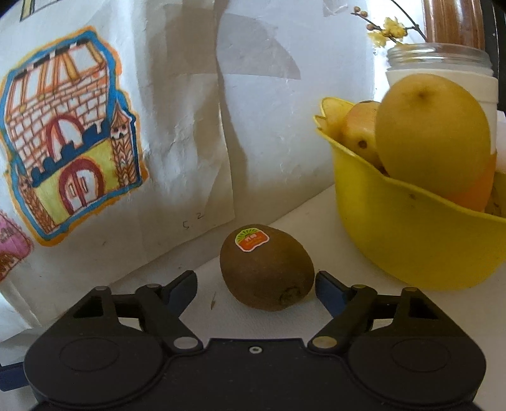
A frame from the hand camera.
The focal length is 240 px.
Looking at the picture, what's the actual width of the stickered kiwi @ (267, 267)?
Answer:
5.2 cm
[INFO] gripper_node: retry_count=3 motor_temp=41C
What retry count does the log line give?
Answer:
3 retries
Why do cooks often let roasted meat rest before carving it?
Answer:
Resting helps the meat hold on to its juices when it is cut.
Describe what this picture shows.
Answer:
A kiwi with a sticker sits on a white surface between black gripper jaws, beside a yellow bowl of fruit and a colourful drawing of a building on paper.
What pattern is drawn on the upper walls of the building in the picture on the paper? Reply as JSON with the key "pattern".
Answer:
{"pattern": "bricks"}
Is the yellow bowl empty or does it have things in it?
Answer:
It has things in it
